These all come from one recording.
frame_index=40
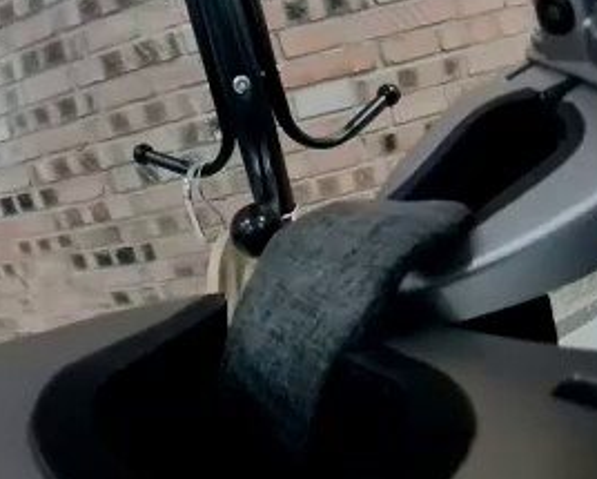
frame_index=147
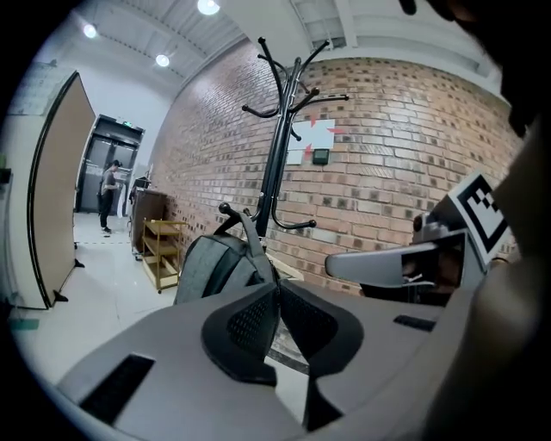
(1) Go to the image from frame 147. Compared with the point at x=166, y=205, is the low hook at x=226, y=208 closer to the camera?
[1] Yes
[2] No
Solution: 1
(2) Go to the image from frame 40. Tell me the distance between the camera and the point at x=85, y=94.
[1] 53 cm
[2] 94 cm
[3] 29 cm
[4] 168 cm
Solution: 1
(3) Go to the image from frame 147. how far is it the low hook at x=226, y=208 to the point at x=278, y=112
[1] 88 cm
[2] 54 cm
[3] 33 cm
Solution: 3
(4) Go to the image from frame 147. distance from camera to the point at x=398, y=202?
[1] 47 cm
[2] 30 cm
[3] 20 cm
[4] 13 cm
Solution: 1
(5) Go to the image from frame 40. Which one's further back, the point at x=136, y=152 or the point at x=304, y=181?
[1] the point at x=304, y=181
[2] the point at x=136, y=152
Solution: 1
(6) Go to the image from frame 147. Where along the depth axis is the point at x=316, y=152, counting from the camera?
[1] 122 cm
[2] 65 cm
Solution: 2
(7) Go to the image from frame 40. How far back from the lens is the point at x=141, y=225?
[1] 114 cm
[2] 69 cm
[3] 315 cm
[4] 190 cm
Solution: 2
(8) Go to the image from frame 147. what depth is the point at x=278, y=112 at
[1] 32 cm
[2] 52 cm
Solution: 1
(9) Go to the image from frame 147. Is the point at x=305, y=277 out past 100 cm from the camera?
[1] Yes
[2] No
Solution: 2
